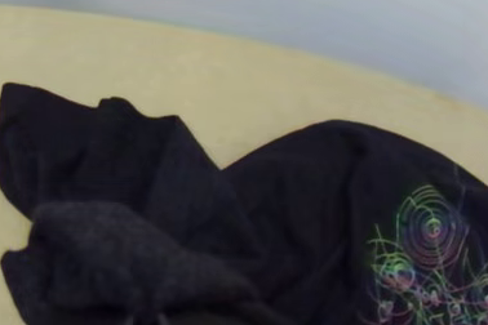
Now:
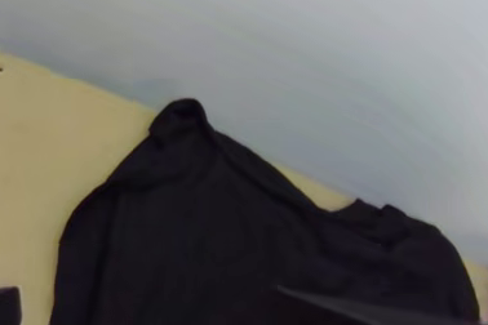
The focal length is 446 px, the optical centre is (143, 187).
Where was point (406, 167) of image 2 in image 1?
[449, 31]
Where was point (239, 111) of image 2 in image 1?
[227, 1]
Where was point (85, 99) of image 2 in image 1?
[42, 21]
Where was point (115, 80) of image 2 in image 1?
[84, 4]
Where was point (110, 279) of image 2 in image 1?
[73, 199]
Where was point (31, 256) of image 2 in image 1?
out of view
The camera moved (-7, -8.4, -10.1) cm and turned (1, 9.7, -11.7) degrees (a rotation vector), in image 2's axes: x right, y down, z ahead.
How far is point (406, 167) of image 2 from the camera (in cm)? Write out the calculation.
In image 1: (449, 31)
Lens distortion: too large to triangulate
Depth ≈ 61.4 cm
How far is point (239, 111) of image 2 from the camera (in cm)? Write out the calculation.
In image 1: (227, 1)
Lens distortion: too large to triangulate
Depth ≈ 59.3 cm
